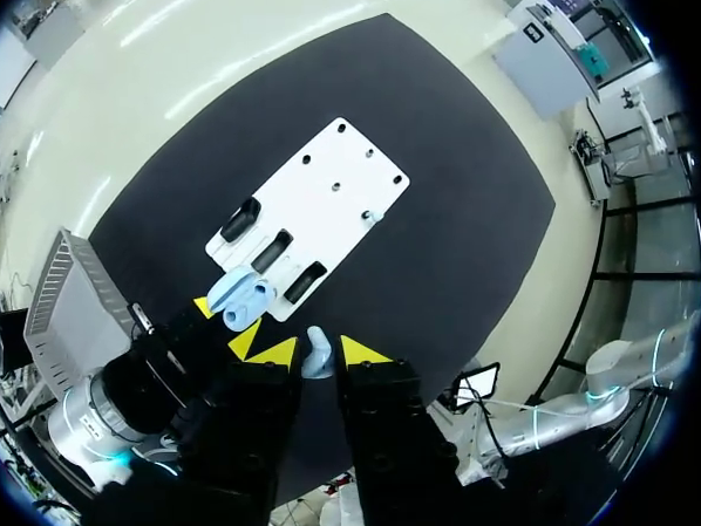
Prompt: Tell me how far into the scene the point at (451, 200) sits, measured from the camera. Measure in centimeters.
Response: Roughly 40.1 centimeters

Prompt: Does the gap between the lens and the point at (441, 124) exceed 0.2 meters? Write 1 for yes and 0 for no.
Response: 1

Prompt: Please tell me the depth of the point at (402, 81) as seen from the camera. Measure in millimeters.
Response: Roughly 388 millimeters

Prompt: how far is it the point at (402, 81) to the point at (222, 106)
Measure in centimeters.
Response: Roughly 34.5 centimeters

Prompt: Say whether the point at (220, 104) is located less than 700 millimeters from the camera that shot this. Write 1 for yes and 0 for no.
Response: 1

